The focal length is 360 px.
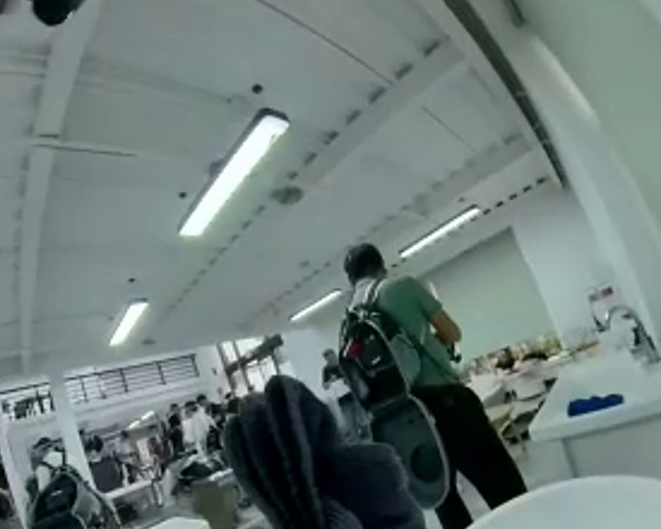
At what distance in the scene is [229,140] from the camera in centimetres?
251.0

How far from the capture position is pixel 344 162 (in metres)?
2.906

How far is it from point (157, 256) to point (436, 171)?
2.951 metres

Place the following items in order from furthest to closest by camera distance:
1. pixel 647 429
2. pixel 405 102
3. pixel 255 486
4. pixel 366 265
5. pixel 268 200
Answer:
pixel 268 200
pixel 405 102
pixel 366 265
pixel 647 429
pixel 255 486

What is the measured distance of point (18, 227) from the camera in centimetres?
222.3

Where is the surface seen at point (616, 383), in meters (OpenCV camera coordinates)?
(1.014, 0.363, 1.037)

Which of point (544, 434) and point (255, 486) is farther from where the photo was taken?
point (544, 434)

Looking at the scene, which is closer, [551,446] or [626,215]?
[551,446]

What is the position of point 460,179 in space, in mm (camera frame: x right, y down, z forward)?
(1436, -992, 4057)

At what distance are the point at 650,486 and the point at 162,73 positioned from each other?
2555 millimetres

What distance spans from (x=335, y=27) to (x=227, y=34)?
1.949 feet

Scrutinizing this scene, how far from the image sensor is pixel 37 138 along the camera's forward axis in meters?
1.590

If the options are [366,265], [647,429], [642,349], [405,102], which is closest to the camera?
[647,429]

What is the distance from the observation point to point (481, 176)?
12.857 ft

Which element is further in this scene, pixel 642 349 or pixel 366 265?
pixel 366 265

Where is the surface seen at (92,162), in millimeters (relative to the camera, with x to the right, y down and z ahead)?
(-1492, -714, 2138)

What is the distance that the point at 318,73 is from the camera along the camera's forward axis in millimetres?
2261

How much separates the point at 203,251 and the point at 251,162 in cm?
171.4

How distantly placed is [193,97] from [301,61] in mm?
655

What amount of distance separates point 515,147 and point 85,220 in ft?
13.269

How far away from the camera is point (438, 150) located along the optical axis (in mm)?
3501

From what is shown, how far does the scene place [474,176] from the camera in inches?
156.02

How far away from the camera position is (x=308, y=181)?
304.4cm
